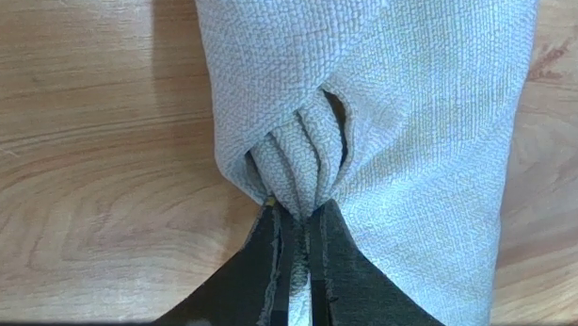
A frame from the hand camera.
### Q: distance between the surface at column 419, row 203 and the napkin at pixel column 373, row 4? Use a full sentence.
The direct distance between the surface at column 419, row 203 and the napkin at pixel column 373, row 4 works out to 2.4 inches.

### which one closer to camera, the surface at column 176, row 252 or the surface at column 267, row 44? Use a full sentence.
Looking at the surface at column 176, row 252 and the surface at column 267, row 44, the camera sits closer to the surface at column 267, row 44.

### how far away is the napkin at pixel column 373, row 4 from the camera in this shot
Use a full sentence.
From the viewpoint of this photo, the napkin at pixel column 373, row 4 is 4.7 inches away.

